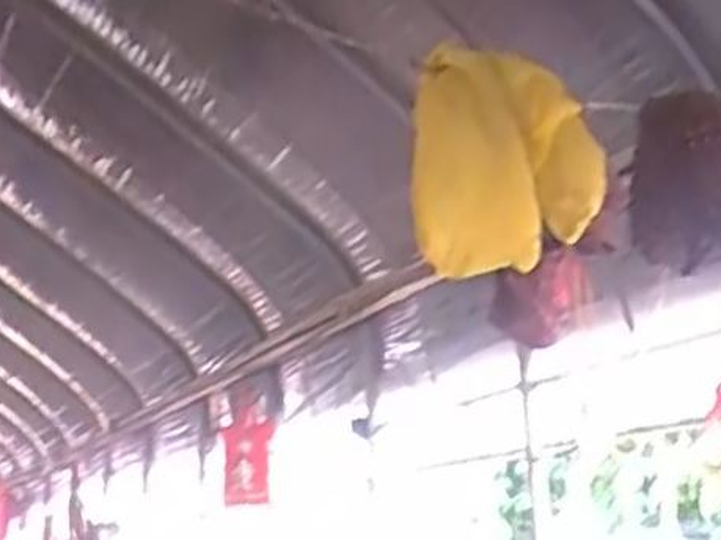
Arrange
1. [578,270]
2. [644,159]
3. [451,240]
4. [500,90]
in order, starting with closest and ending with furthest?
[451,240], [500,90], [644,159], [578,270]

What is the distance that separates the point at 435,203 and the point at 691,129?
675mm

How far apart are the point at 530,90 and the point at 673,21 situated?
141.3cm

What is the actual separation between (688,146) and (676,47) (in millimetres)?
971

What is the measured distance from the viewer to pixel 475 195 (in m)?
1.351

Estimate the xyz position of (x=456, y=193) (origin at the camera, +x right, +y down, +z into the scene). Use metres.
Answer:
(0.128, -0.101, 1.359)

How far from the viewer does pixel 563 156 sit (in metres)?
1.513

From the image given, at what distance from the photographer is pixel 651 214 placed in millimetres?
1859

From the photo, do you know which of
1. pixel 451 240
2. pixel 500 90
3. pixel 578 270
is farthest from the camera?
pixel 578 270

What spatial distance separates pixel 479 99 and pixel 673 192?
50.0 centimetres

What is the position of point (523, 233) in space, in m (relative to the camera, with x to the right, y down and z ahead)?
(0.218, -0.049, 1.363)

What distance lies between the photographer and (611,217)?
75.68 inches

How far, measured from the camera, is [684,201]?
186.2 cm

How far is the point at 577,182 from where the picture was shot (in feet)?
5.033

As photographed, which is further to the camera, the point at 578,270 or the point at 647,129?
the point at 578,270

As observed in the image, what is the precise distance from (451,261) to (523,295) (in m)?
0.350

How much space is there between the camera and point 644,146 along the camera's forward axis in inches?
73.47

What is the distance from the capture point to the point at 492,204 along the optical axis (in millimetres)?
1351

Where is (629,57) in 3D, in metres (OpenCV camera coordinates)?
(0.724, -0.573, 2.749)

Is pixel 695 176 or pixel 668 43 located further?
pixel 668 43

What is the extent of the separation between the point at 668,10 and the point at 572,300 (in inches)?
31.48

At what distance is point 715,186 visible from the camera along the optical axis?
1.892m

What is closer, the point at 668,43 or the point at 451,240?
the point at 451,240
